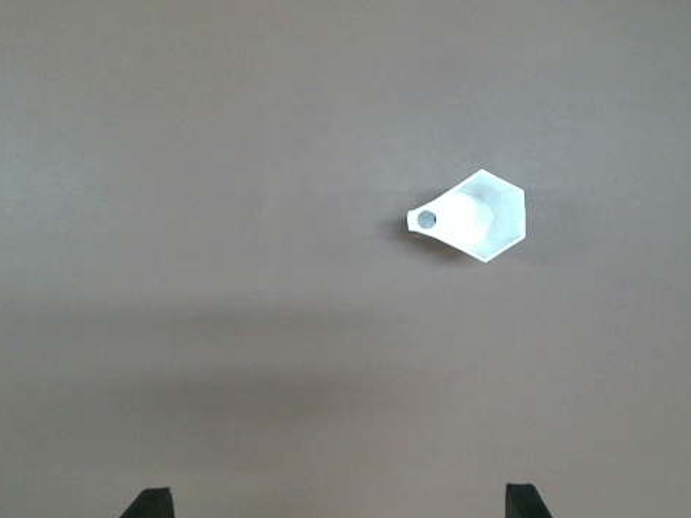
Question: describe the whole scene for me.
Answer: a small white piece with a six-sided look and a tab with a round hole sits on a plain greyish-brown surface. two dark gripper tips poke in at the bottom edge, and there are soft shadows on the surface. nothing else is around.

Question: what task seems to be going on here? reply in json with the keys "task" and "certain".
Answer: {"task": "possibly getting ready to pick up the small white object", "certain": false}

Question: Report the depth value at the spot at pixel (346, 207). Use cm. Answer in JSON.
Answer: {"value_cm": 64}

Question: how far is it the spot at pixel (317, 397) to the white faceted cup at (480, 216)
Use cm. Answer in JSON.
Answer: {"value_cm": 28}

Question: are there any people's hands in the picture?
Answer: no, there aren't any hands in view.

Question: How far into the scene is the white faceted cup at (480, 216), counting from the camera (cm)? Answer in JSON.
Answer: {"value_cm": 59}

